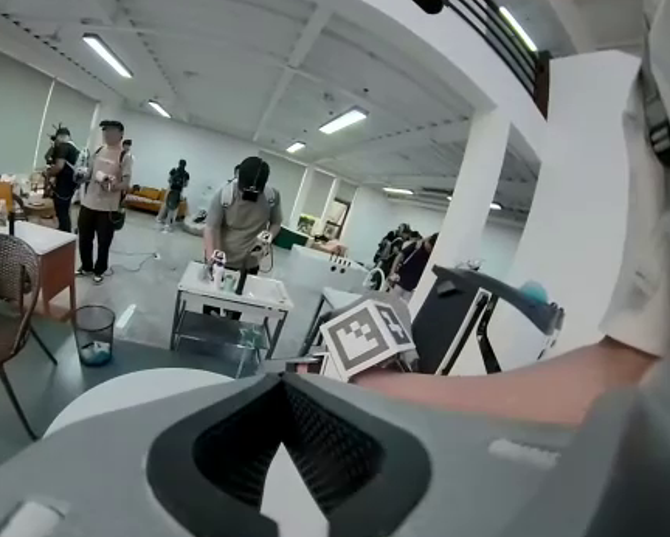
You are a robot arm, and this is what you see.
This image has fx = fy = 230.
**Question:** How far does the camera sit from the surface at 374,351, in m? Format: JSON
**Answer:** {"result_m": 0.24}

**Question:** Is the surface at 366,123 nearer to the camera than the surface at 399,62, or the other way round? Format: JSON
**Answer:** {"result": "surface at 399,62"}

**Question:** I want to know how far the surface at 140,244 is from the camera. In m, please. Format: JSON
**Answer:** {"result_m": 2.94}

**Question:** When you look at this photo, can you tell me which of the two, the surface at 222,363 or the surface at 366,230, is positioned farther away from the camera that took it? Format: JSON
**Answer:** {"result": "surface at 366,230"}

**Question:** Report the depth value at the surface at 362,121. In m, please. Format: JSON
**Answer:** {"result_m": 3.28}

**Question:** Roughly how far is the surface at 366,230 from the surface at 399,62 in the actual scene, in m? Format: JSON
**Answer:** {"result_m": 3.68}

